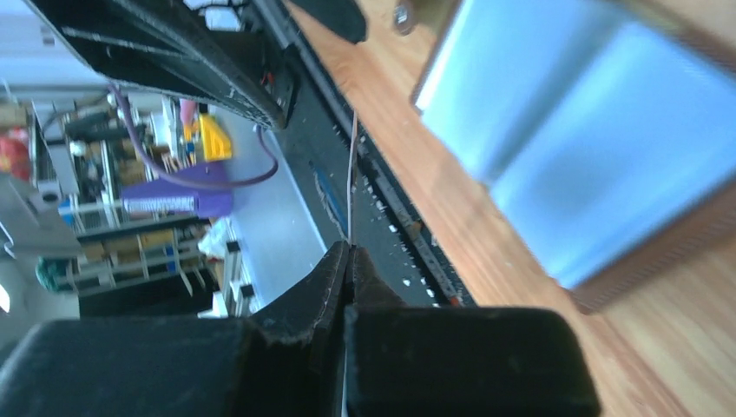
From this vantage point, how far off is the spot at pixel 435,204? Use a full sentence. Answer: The z-distance from the camera to the spot at pixel 435,204 is 250 millimeters.
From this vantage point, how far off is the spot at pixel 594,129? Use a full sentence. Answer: The z-distance from the camera to the spot at pixel 594,129 is 145 millimeters.
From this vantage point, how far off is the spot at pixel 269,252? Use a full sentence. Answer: The z-distance from the camera to the spot at pixel 269,252 is 616 millimeters.
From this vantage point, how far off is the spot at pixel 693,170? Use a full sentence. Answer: The z-distance from the camera to the spot at pixel 693,170 is 121 millimeters.
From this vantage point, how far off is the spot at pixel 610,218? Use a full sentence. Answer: The z-distance from the camera to the spot at pixel 610,218 is 145 millimeters.
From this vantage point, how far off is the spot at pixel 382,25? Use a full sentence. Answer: The z-distance from the camera to the spot at pixel 382,25 is 266 millimeters.
